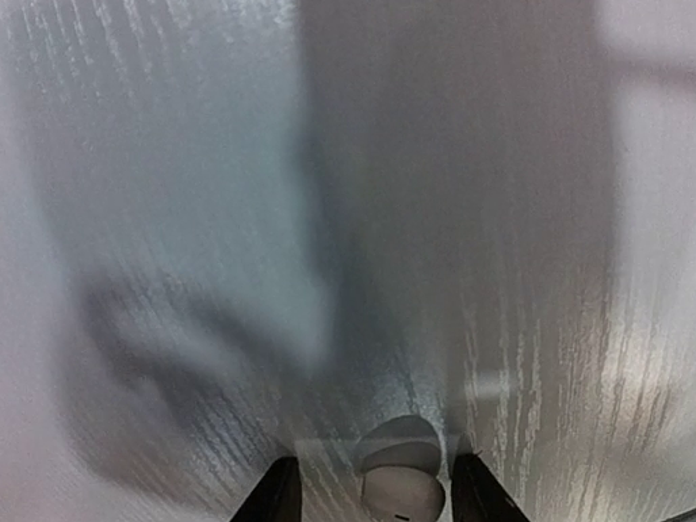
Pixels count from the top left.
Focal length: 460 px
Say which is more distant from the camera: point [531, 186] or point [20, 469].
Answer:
Point [20, 469]
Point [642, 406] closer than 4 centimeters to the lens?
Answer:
No
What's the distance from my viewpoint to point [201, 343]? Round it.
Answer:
8 centimeters
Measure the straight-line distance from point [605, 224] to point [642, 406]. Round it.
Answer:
5 centimeters
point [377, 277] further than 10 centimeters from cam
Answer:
No
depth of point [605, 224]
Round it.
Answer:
6 centimeters
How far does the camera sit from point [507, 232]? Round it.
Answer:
6 centimeters
